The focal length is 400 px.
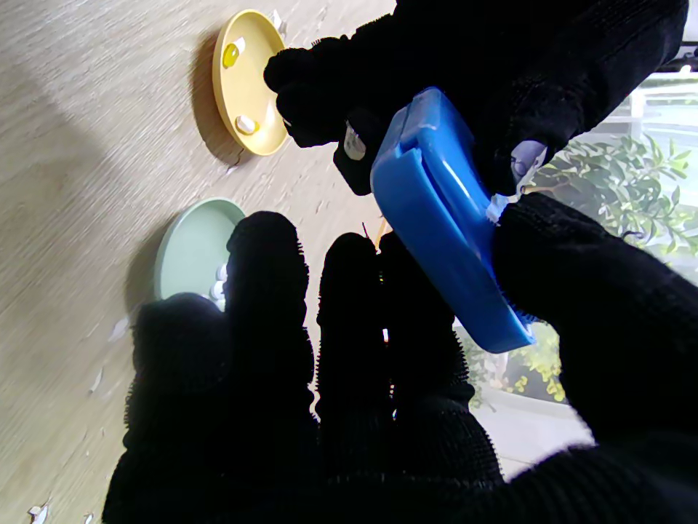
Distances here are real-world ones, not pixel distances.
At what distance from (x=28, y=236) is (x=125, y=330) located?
76 mm

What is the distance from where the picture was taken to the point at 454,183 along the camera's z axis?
0.300 ft

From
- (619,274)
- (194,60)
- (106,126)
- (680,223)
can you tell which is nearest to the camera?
(619,274)

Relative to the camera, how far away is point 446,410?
3.88 inches

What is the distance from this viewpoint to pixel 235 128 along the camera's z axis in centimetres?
28.5

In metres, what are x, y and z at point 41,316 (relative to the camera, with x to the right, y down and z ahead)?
(-0.145, 0.026, 0.196)

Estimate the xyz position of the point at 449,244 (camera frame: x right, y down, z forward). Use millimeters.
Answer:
(24, -4, 93)

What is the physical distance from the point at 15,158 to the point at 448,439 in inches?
8.05

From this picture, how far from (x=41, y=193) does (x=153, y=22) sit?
0.376ft

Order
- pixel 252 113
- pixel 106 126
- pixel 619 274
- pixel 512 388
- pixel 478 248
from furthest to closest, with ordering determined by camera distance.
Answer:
pixel 512 388, pixel 252 113, pixel 106 126, pixel 478 248, pixel 619 274

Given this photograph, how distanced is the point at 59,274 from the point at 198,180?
10.5 cm

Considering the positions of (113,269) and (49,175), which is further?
(113,269)

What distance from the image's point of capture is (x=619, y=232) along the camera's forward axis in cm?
61.9

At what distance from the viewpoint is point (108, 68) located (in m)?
0.210

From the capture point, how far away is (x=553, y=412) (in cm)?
50.8

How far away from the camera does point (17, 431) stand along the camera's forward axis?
0.193 m

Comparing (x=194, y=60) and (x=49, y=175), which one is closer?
(x=49, y=175)

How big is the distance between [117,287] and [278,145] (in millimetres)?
162

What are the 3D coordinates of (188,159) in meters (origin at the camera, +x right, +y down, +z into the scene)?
(-0.104, -0.067, 0.267)

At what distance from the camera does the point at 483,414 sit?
528 mm

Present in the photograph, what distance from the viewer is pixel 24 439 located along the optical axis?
19.7 centimetres

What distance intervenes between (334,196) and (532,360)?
13.96 inches
